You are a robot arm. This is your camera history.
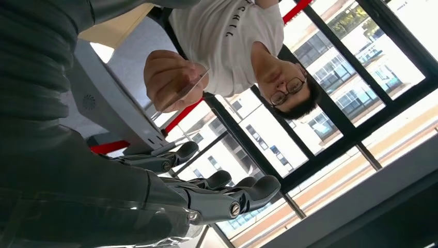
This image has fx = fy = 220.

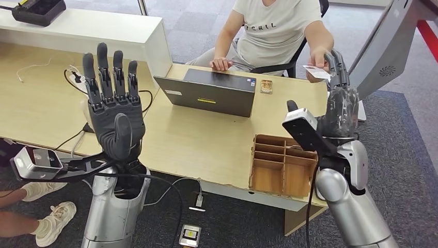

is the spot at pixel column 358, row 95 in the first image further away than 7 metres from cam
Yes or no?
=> no
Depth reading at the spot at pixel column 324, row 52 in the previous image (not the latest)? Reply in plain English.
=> The camera is 3.37 metres from the spot at pixel column 324, row 52 in the previous image (not the latest).
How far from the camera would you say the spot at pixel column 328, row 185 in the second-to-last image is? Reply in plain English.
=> Around 3.73 metres.
